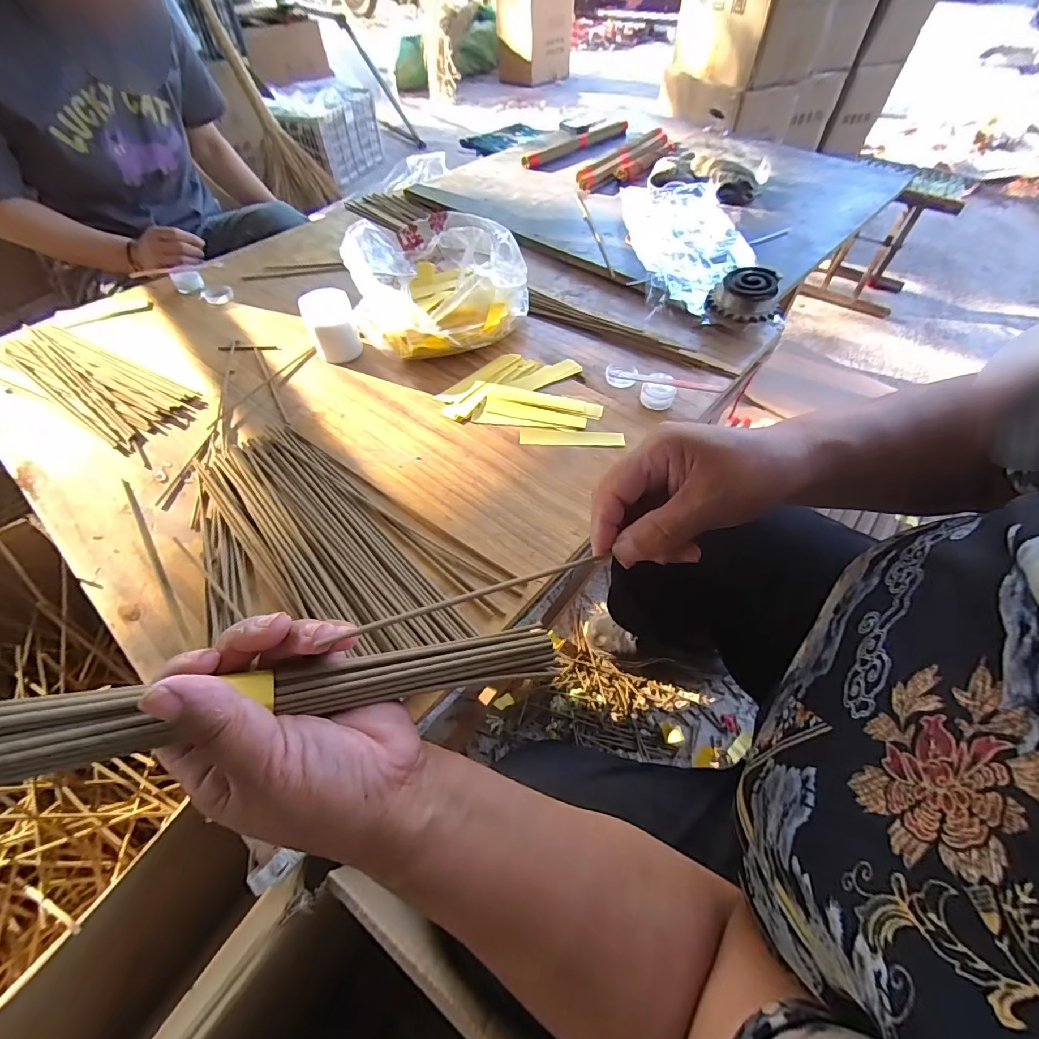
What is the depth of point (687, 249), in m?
0.674
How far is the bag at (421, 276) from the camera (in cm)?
58.1
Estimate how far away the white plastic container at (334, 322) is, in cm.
54.4
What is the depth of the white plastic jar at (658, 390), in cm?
50.4
